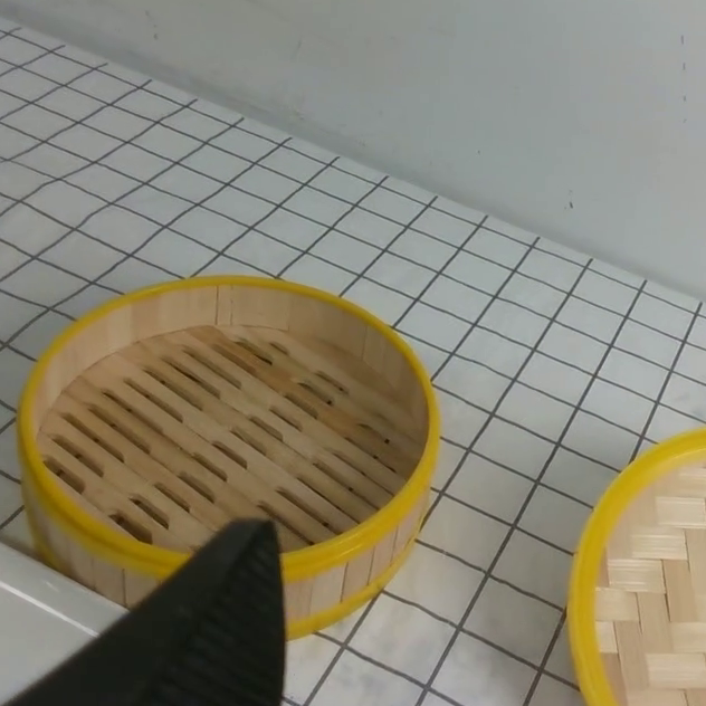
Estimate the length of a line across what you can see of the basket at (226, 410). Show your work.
Physical span ≈ 22.0 cm
Edge pixels: (19, 404), (430, 489)
Apparent span = sqrt((430 - 19)^2 + (489 - 404)^2) = 420 px
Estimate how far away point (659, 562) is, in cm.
55.8
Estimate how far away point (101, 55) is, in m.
0.979
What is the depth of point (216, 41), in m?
0.911
